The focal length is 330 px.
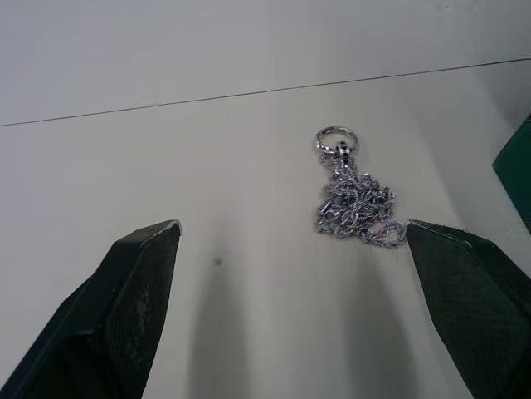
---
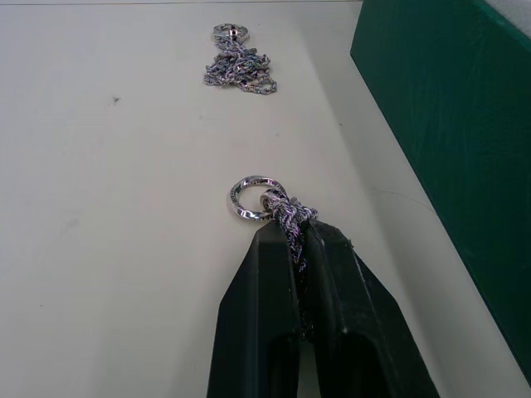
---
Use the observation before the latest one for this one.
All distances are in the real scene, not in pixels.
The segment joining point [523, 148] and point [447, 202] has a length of 3.3 cm.
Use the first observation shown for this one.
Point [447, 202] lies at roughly 13.4 cm from the camera.
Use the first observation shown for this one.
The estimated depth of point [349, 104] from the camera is 17.1 cm.
